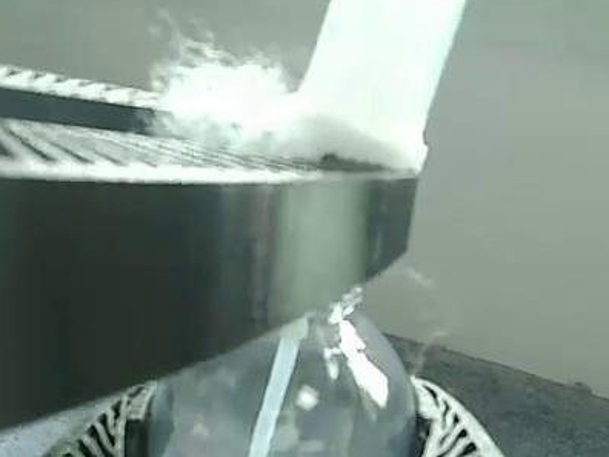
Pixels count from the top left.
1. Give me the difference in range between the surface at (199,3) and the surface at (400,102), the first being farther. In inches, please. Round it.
Around 16 inches.
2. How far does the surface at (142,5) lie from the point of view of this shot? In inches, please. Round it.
Around 21 inches.
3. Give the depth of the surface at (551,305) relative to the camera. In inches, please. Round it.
Around 18 inches.
